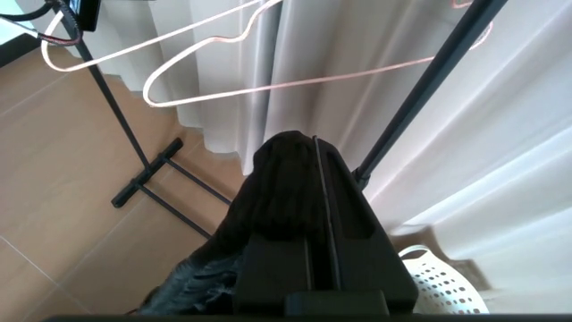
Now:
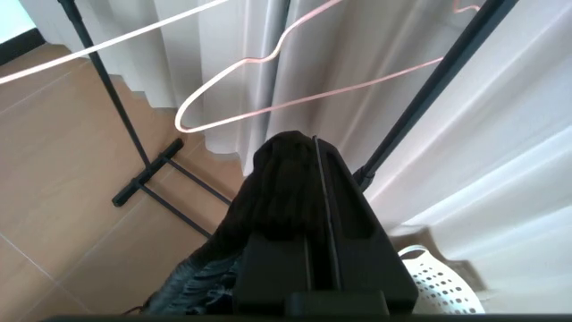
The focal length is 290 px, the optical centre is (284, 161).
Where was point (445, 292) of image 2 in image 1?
[448, 292]
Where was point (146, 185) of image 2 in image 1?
[145, 186]
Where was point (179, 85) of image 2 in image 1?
[176, 84]
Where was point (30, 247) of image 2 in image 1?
[31, 249]
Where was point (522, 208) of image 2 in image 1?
[526, 208]
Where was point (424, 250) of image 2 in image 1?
[427, 250]
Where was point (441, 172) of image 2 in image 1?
[442, 171]
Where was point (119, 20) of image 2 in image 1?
[113, 20]
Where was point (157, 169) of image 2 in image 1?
[156, 169]
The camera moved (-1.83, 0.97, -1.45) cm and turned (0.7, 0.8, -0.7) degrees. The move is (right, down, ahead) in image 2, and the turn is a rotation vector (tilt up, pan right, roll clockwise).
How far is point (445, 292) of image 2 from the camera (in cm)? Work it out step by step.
Same point in image 1: (448, 292)
Lens distortion: small
With the camera's turn undone = (448, 292) rotated by (-0.7, -0.8, 0.7) degrees = (442, 297)
Shift in y = 297 - 292 = 5 px, too small to triangulate
Depth ~ 93.8 cm
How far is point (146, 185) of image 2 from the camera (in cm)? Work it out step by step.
Same point in image 1: (145, 186)
Lens distortion: small
With the camera's turn undone = (145, 186) rotated by (-0.7, -0.8, 0.7) degrees = (140, 188)
Shift in x = 140 - 146 = -6 px, too small to triangulate
Depth ~ 116.9 cm
